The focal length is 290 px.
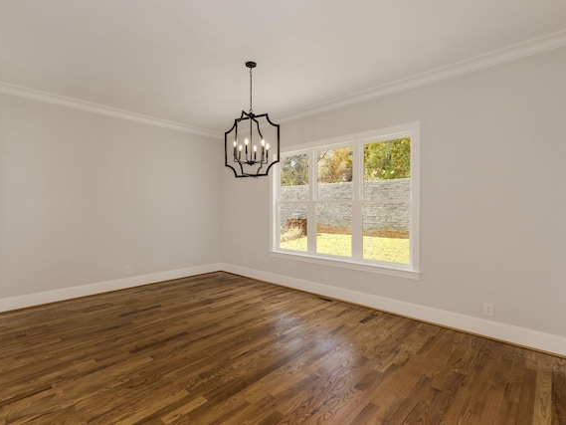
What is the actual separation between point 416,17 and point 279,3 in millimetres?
1136

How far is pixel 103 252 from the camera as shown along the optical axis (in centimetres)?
462

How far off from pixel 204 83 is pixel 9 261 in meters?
3.40

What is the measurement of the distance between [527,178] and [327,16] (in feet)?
7.93

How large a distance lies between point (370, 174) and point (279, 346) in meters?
2.52

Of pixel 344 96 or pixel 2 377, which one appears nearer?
pixel 2 377

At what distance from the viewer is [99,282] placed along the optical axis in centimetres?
457

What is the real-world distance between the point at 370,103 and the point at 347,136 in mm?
527

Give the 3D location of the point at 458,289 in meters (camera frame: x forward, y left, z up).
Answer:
(3.27, -1.94, -0.85)

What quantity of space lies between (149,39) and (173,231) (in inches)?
138

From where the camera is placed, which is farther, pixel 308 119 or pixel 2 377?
pixel 308 119

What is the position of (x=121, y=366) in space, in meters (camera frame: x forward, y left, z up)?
(2.47, 1.36, -1.30)

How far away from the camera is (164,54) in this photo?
9.72 ft

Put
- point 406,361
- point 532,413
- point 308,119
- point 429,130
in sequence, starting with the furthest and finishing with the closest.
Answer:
point 308,119, point 429,130, point 406,361, point 532,413

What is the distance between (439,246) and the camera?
341 cm

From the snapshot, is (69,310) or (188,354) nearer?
(188,354)

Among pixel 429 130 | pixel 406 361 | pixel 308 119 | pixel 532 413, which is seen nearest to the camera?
pixel 532 413

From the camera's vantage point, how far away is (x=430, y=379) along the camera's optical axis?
2304 mm

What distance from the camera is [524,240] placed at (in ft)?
9.47

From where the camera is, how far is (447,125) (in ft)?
11.0

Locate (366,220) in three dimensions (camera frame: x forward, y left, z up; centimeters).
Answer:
(410, -116, -11)

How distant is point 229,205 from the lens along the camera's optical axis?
19.8 ft

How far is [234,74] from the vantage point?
3.40 meters
